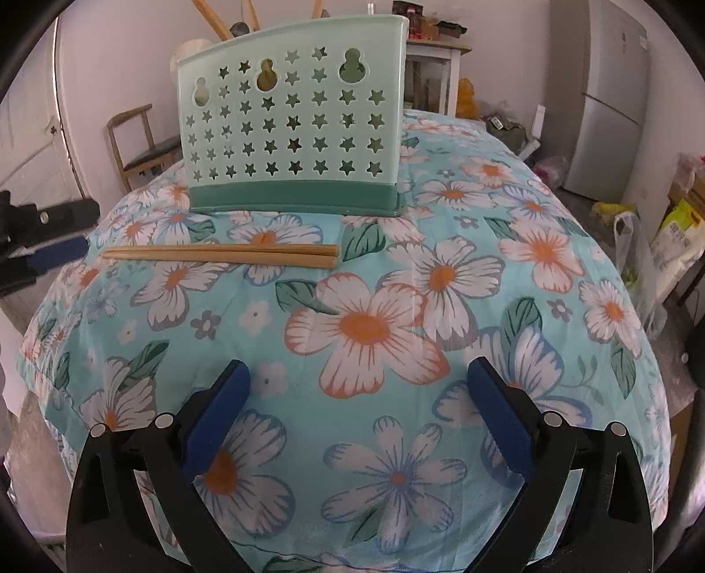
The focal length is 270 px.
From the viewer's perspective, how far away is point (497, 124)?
1.44 m

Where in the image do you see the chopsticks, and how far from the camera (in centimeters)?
[221, 255], 15.0 centimeters

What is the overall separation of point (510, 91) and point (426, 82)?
687 mm

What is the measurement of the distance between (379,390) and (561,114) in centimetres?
216.9

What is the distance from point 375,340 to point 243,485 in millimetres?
80

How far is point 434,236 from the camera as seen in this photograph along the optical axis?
0.539 ft

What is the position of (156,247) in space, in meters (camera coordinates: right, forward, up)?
(-0.153, 0.160, 0.032)

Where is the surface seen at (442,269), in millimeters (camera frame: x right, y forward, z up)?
(45, 143, 11)

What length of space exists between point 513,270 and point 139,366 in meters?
0.21

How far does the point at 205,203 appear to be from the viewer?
0.19 m

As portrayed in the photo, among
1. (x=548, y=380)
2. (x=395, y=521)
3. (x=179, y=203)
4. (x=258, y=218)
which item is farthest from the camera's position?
(x=179, y=203)

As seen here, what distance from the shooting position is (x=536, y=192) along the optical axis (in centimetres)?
21.2

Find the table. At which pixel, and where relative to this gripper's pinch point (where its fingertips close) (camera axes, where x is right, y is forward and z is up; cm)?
[507, 309], offset (7.3, -0.7, 2.7)

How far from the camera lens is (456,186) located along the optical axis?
0.699 ft

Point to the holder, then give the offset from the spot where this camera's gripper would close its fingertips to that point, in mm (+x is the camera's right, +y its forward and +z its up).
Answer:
(293, 119), offset (-45, 19, 148)

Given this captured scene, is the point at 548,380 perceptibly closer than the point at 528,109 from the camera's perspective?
Yes

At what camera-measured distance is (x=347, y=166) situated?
16.5 centimetres

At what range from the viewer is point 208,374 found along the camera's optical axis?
3.95 inches

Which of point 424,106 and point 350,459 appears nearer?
point 350,459

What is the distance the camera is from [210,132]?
15.6 centimetres
